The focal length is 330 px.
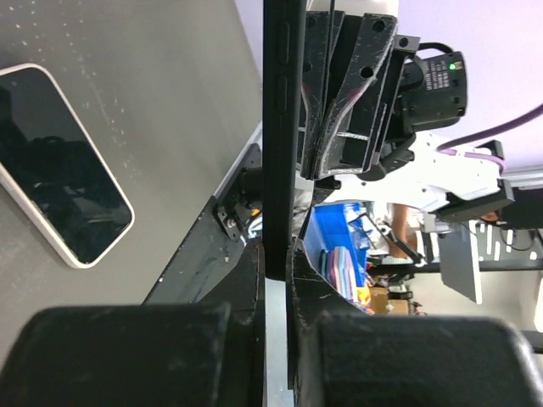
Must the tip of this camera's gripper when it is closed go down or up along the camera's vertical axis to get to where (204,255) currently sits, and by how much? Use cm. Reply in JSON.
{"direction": "down", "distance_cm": 4.8}

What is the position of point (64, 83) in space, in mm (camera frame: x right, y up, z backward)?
(-176, 101, -274)

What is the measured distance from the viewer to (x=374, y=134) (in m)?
0.226

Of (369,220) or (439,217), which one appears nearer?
(439,217)

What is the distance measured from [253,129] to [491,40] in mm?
454

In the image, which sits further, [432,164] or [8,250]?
[432,164]

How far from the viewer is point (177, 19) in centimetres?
43.0

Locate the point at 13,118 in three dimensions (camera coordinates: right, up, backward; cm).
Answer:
(-18.0, 5.9, -22.5)

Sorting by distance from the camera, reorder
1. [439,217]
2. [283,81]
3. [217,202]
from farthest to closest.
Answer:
1. [439,217]
2. [217,202]
3. [283,81]

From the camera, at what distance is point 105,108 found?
1.019 feet

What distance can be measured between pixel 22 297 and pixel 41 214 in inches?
2.29

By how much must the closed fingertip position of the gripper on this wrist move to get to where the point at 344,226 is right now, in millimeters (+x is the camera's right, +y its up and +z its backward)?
(191, -45, -785)

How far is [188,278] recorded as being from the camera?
0.398 metres

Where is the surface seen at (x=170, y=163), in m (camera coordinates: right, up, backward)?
(-0.125, 0.048, -0.390)

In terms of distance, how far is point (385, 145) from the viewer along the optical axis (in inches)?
13.41

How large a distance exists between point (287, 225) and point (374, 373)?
90mm

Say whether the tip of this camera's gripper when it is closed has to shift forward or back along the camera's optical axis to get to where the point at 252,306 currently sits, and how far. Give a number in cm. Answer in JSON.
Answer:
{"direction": "back", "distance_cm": 7.3}

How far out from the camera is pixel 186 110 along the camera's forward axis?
1.408 feet

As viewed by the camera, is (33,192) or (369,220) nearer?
(33,192)

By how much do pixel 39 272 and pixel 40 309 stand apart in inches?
1.06

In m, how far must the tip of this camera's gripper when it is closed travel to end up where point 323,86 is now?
0.107

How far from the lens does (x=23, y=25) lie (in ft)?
0.814

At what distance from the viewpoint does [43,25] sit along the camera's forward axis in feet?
0.861

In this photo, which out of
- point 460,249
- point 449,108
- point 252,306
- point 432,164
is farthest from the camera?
point 460,249

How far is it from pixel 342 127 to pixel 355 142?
20mm

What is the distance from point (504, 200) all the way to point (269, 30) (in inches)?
18.59

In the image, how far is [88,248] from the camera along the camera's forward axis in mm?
268
